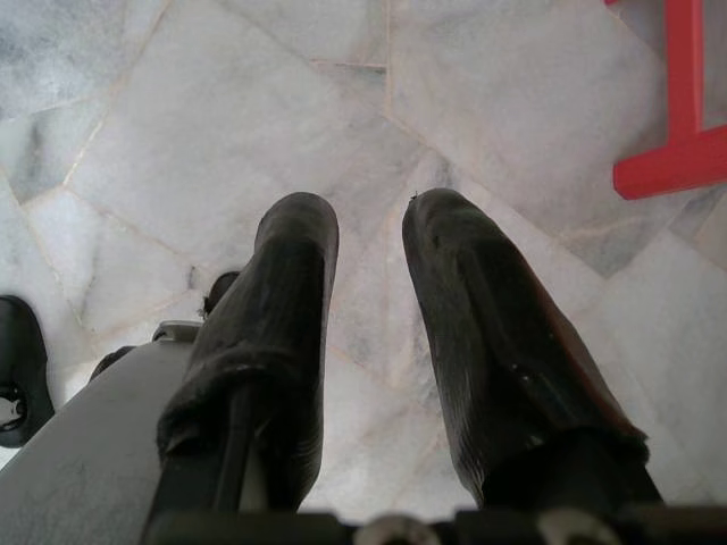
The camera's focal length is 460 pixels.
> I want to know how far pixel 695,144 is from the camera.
Roughly 0.587 m from the viewpoint.
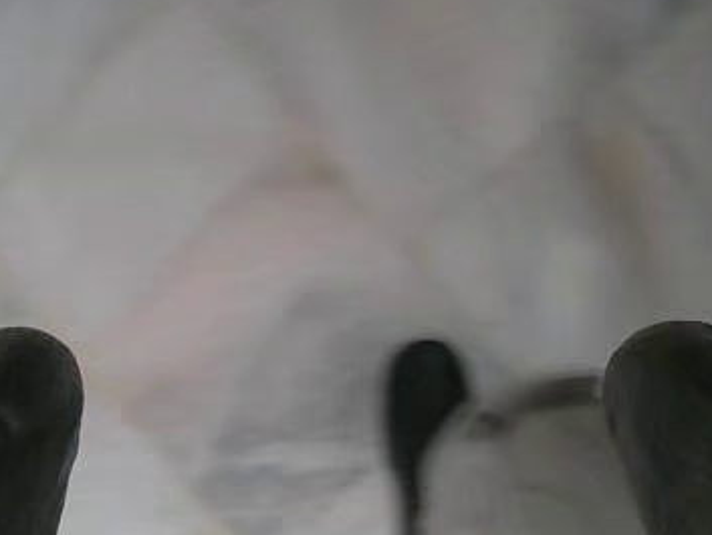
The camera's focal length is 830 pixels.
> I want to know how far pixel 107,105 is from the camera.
Roughly 0.611 m from the viewpoint.
